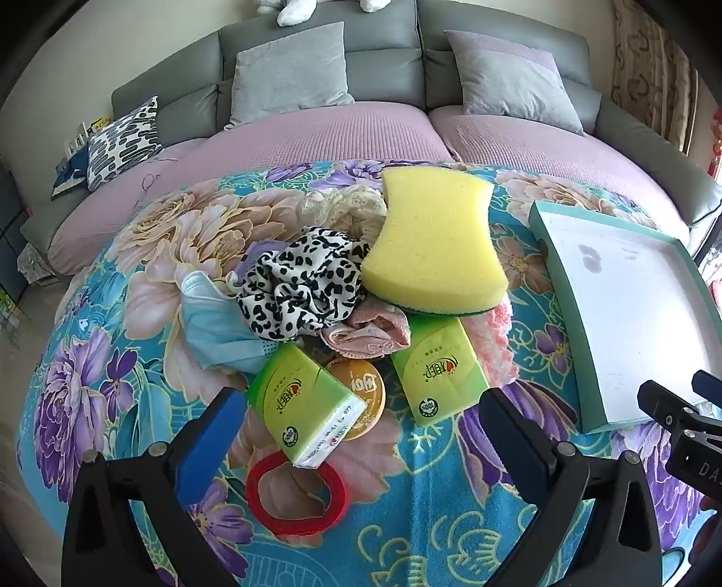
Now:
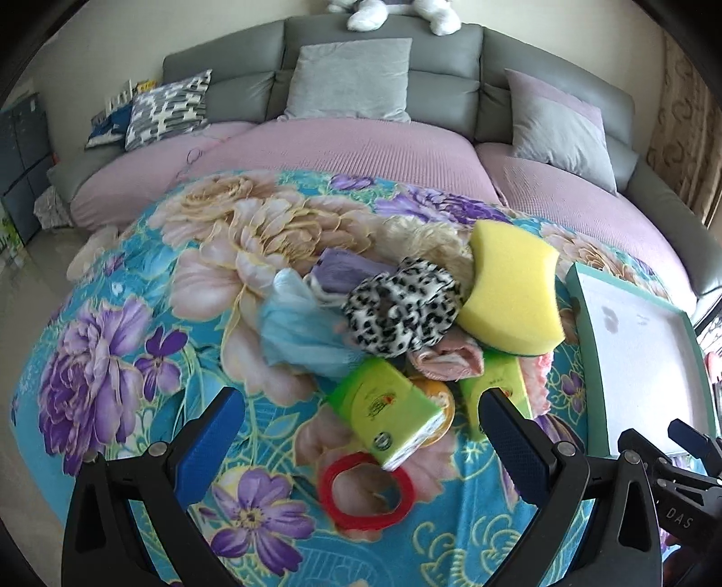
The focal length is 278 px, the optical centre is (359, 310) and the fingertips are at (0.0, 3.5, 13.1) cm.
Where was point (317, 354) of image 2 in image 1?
[236, 350]
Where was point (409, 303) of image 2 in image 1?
[294, 276]
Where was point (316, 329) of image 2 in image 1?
[235, 325]
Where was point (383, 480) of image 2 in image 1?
[313, 479]
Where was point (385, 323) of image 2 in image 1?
[275, 305]
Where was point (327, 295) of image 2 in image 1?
[236, 288]
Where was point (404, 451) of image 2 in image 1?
[318, 445]
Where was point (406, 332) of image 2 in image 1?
[293, 309]
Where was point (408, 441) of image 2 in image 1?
[316, 434]
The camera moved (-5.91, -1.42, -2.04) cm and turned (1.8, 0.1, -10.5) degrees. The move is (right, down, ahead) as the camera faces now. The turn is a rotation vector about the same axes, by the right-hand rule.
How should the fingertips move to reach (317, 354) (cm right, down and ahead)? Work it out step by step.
In image 1: (236, 350)
Lens distortion: too large to triangulate
Depth: about 19.1 cm
Right of the camera = (x - centre x) * depth / focal length = (317 - 359) * 19.1 / 278 = -2.9 cm
Down from the camera = (y - centre y) * depth / focal length = (354 - 310) * 19.1 / 278 = 3.0 cm
Offset = (right, down, depth) - fingertips = (-2.9, 3.0, 19.1) - (0.0, 3.5, 13.1) = (-2.9, -0.5, 6.0) cm
If I closed now, would that point be between the fingertips? no
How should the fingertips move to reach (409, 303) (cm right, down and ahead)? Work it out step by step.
In image 1: (294, 276)
Lens distortion: small
Corrected for the turn = (294, 276) rotated by (-1.8, -0.1, 10.5) degrees = (300, 274)
Parallax in x = 300 - 409 = -109 px
Pixels from centre = 300 - 359 = -59 px
Depth = (focal length * move right - pixels from centre * move ahead) / parallax = (278 * (-5.91) - (-59) * (-2.04)) / (-109) = (-1642.98 - 120.36) / (-109) = -1763.34 / (-109) = 16.2 cm
Right of the camera = (x - centre x) * depth / focal length = (409 - 359) * 16.2 / 278 = 2.9 cm
Down from the camera = (y - centre y) * depth / focal length = (303 - 310) * 16.2 / 278 = -0.4 cm
Offset = (right, down, depth) - fingertips = (2.9, -0.4, 16.2) - (0.0, 3.5, 13.1) = (2.9, -3.9, 3.1) cm
If I closed now, would that point be between the fingertips? no
